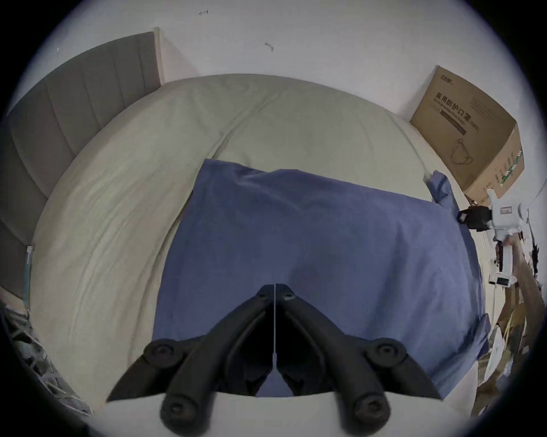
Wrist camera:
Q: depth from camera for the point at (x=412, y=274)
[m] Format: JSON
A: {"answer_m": 0.155}
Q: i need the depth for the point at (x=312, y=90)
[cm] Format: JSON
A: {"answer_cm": 49.8}
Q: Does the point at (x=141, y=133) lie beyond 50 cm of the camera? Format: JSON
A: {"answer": false}
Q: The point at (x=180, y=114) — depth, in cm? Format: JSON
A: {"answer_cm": 29.4}
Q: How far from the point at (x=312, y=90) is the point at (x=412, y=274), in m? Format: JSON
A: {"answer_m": 0.677}
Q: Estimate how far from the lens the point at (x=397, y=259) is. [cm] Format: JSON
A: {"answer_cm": 16.6}
